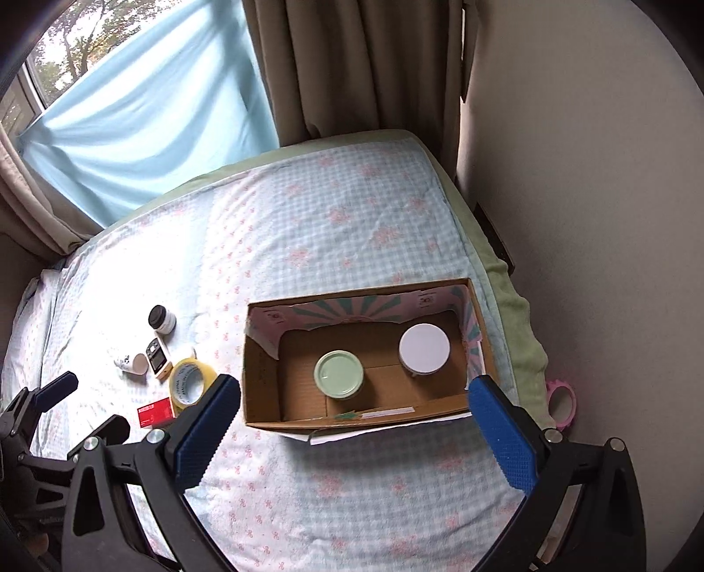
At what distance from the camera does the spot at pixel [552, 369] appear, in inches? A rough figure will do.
About 19 in.
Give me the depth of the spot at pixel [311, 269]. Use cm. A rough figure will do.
About 49 cm.
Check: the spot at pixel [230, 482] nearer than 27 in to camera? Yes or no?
Yes.
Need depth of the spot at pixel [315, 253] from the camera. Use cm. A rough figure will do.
About 50 cm.
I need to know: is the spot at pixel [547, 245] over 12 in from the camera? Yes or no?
Yes.
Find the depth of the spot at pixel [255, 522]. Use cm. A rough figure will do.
About 30 cm.
